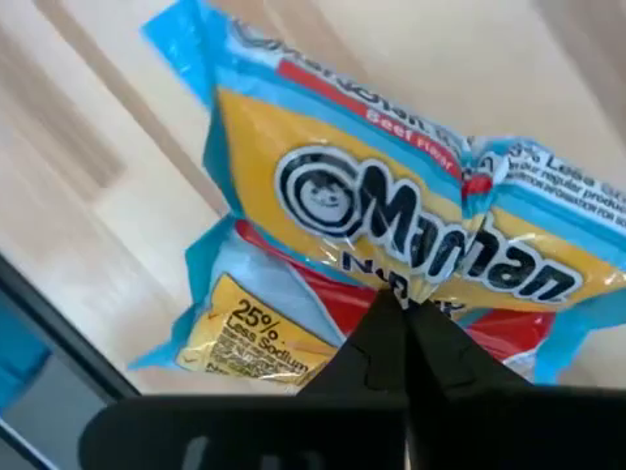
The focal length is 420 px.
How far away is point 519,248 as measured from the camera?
8.3cm

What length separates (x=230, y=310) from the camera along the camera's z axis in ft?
0.37

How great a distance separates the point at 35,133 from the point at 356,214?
15.2 cm

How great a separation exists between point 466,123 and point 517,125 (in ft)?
0.06

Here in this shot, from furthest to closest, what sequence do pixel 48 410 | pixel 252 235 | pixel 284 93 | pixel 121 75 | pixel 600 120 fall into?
pixel 48 410 > pixel 121 75 > pixel 600 120 > pixel 252 235 > pixel 284 93

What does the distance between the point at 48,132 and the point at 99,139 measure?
0.071ft

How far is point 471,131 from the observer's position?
0.450ft

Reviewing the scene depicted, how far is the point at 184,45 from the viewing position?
8.1cm

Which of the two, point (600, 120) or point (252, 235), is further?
point (600, 120)

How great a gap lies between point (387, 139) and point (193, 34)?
0.04 meters

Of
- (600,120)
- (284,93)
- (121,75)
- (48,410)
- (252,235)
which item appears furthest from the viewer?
(48,410)

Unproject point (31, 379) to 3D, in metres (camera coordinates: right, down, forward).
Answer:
(-0.139, 0.072, 0.221)

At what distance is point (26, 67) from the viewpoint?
166mm

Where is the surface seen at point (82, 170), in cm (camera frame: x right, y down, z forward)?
(-9.1, -2.6, 17.6)

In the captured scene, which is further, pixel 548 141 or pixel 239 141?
pixel 548 141

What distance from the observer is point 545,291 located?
0.283 ft

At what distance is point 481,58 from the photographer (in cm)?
12.9

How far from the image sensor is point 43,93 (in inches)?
6.63

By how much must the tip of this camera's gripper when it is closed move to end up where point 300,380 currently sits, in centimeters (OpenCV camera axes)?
(-2.4, 2.1, 0.9)

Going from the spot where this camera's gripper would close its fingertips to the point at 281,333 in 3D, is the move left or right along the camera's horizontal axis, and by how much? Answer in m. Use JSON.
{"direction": "left", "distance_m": 0.029}

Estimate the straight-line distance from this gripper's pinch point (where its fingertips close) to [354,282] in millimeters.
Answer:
14

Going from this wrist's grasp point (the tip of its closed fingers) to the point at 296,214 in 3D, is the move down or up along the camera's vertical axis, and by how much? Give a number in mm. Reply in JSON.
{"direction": "up", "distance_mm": 23}

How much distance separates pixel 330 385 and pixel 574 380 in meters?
0.14

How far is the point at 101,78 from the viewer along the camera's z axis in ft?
0.53

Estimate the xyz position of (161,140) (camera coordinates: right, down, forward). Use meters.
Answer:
(-0.057, -0.036, 0.164)

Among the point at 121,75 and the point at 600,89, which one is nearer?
the point at 600,89
